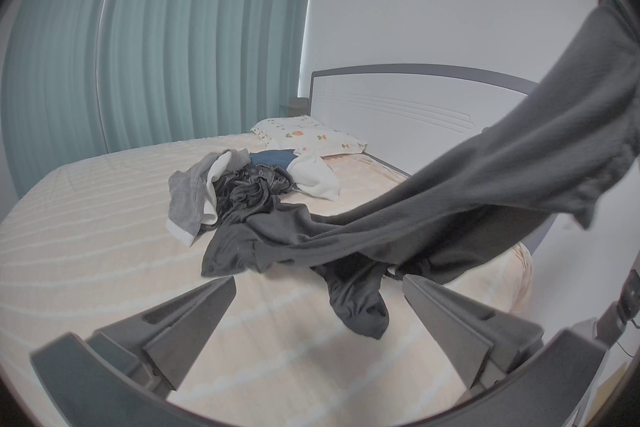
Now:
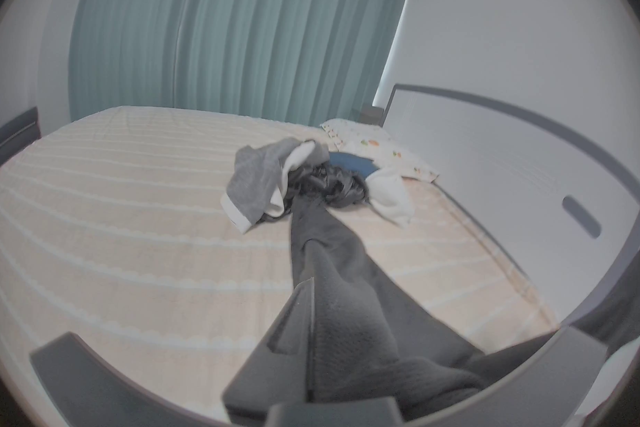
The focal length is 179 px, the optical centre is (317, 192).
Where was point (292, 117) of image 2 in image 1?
[224, 129]
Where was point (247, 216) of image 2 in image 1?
[188, 231]
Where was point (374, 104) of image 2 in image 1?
[299, 96]
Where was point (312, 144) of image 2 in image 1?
[228, 153]
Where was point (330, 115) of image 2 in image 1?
[260, 117]
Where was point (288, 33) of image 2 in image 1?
[201, 48]
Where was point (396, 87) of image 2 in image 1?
[313, 75]
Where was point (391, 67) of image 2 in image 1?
[306, 56]
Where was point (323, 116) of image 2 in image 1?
[254, 120]
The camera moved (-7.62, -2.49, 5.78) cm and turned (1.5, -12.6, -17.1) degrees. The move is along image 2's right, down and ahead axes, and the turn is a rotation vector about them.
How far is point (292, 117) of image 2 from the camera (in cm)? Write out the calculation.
In image 1: (224, 129)
Lens distortion: too large to triangulate
Depth: about 145.4 cm
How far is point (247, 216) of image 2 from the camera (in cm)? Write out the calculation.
In image 1: (188, 231)
Lens distortion: too large to triangulate
Depth: about 30.2 cm
